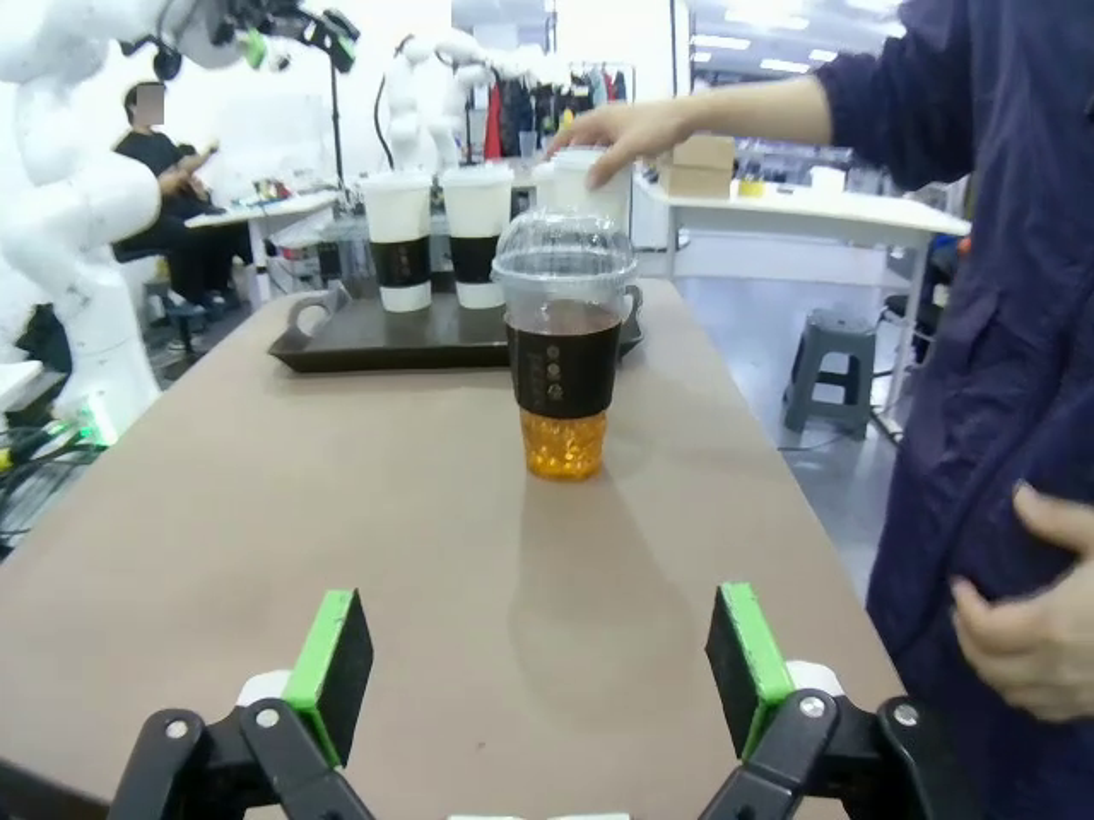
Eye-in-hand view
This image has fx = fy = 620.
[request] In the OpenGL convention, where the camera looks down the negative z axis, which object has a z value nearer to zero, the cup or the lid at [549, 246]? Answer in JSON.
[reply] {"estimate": "the lid"}
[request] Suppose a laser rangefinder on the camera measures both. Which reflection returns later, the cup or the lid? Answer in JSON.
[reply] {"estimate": "the cup"}
